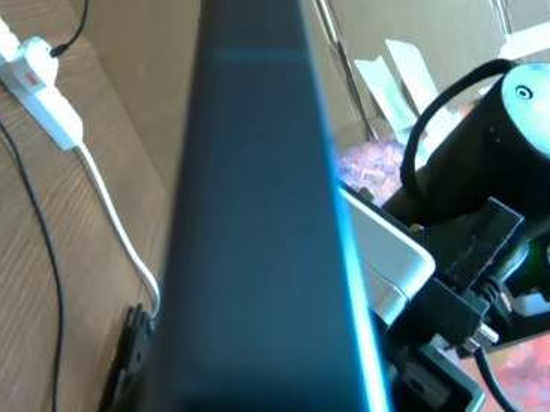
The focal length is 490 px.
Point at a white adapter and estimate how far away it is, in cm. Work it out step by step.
Position in the image: (23, 63)
Edges: (12, 91), (50, 57)
Apparent size = sqrt((50 - 12)^2 + (91 - 57)^2) = 51 px
Real size ≈ 6.2 cm
Distance = focal length * real size / apparent size = 490 * 6.2 / 51 = 59.6 cm
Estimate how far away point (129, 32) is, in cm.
95.3
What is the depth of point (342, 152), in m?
1.018
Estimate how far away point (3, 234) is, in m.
0.476
